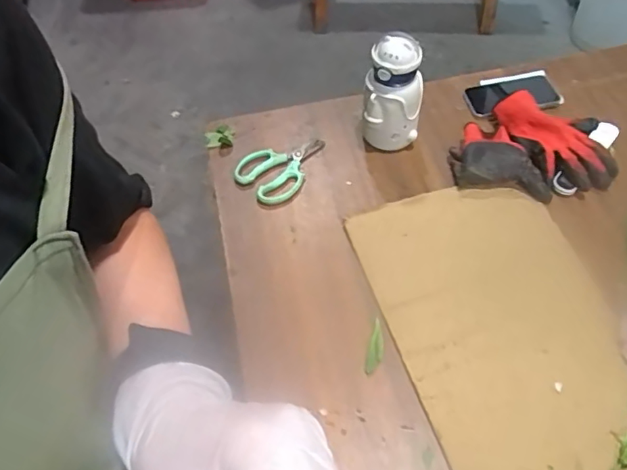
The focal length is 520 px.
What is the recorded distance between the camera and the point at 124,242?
0.38m

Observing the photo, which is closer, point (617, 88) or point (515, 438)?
point (515, 438)

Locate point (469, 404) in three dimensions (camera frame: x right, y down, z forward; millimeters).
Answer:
(180, 194, 602)

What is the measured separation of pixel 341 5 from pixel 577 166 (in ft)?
5.13

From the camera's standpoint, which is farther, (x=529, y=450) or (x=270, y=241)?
(x=270, y=241)

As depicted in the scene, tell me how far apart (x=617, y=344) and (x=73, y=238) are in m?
0.61

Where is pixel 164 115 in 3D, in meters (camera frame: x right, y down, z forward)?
(-0.526, -0.429, 1.866)

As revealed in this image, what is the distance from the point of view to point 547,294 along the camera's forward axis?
2.203ft

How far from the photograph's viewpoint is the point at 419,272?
709 millimetres

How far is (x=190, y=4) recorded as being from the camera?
221.0 cm

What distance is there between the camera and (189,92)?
185.0cm

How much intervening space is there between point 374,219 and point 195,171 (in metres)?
1.20

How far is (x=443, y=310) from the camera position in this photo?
2.204ft

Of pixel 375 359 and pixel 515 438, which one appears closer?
pixel 515 438

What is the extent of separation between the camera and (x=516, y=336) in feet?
2.10

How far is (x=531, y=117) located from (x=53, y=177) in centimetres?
71.7

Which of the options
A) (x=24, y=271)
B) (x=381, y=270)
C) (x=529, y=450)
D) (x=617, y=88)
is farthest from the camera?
(x=617, y=88)

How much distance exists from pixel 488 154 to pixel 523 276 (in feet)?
0.63

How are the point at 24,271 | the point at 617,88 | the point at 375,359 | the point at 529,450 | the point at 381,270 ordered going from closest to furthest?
the point at 24,271, the point at 529,450, the point at 375,359, the point at 381,270, the point at 617,88

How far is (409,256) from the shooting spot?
724mm

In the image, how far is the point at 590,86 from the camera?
0.86m

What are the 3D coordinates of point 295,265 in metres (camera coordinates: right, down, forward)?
(-0.024, 0.042, 0.733)

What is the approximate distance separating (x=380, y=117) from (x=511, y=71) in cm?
29.8
